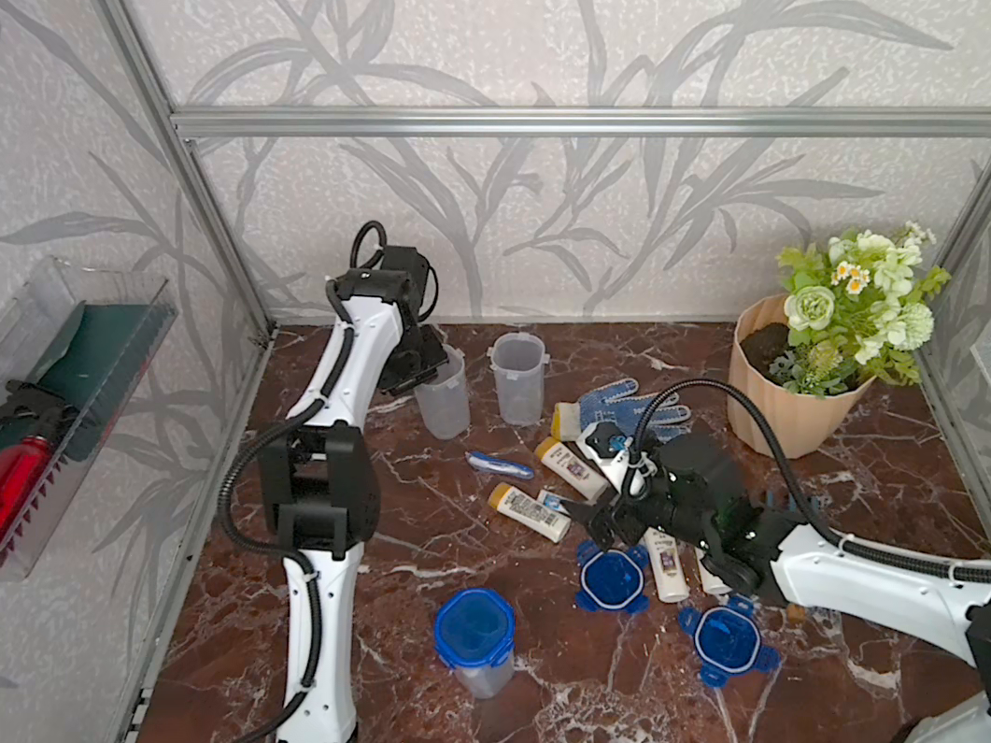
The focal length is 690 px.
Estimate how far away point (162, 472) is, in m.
0.98
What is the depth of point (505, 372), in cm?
98.5
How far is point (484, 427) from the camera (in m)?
1.09
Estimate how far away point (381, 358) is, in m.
0.73
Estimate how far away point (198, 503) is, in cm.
106.1
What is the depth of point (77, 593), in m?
0.81
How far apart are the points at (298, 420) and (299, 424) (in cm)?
2.5
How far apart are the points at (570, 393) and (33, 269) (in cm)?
72.0
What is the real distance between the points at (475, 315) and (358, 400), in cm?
62.9
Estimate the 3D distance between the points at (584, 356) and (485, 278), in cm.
22.1
